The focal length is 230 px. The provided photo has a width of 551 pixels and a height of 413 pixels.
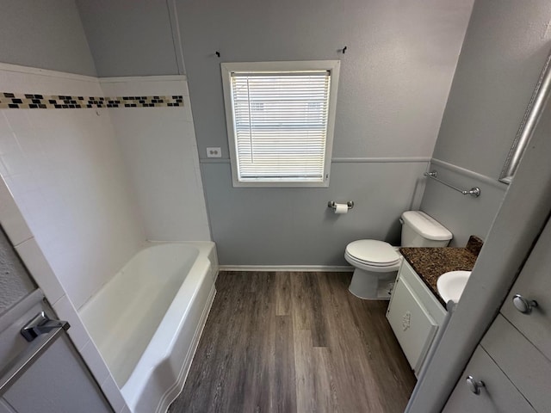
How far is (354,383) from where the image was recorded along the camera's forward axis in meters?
1.36

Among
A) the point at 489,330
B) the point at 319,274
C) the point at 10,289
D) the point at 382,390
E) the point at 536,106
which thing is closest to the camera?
the point at 10,289

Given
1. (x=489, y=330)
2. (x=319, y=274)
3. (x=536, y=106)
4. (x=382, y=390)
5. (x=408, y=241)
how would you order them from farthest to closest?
1. (x=319, y=274)
2. (x=408, y=241)
3. (x=382, y=390)
4. (x=536, y=106)
5. (x=489, y=330)

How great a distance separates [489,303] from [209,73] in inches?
75.2

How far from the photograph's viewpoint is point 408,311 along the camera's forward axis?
54.1 inches

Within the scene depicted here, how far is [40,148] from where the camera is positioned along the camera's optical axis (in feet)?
4.07

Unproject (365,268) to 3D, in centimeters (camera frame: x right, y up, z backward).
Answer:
(70, -49, -177)

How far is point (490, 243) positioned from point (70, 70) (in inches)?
88.6

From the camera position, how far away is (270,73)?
163cm

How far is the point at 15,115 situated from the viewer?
1.14 meters

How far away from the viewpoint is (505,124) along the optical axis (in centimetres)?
124

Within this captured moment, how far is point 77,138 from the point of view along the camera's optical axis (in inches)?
57.7

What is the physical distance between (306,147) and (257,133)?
409 millimetres

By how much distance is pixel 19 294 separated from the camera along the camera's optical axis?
0.51m

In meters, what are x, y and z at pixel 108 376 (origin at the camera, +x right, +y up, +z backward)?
(-0.58, -0.59, -0.78)

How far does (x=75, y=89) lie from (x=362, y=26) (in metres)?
1.92

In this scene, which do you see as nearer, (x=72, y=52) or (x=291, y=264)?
(x=72, y=52)

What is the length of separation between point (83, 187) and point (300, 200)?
1.58 metres

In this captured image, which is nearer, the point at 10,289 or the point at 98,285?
the point at 10,289

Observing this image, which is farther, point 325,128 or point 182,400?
point 325,128

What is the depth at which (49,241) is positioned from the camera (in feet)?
4.17

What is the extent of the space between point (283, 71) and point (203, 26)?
0.61 metres

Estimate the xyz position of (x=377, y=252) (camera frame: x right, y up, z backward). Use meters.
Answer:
(0.83, -0.37, -1.83)
